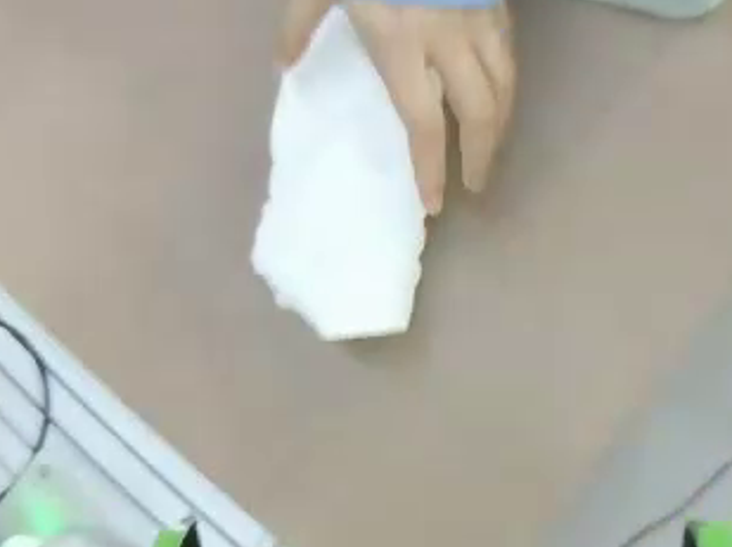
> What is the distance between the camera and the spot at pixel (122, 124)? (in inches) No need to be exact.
21
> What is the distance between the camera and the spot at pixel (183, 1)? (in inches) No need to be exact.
21
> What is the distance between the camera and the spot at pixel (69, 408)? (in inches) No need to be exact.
26
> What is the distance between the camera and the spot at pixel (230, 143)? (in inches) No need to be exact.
20
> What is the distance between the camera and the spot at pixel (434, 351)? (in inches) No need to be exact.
19
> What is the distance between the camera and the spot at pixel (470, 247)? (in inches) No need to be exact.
19
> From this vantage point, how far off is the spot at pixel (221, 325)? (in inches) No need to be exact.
20
